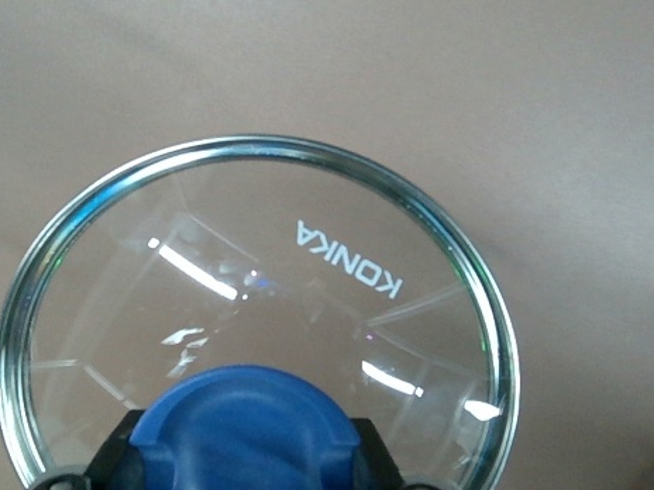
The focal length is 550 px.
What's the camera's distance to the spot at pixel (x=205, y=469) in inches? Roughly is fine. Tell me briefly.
About 5 inches.

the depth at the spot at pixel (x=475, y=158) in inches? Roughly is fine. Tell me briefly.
15 inches.

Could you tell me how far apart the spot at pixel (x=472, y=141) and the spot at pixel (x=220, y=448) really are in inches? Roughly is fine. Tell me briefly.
Around 12 inches, point to point.

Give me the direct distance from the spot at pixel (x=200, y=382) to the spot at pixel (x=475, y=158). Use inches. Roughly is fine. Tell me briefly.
12 inches

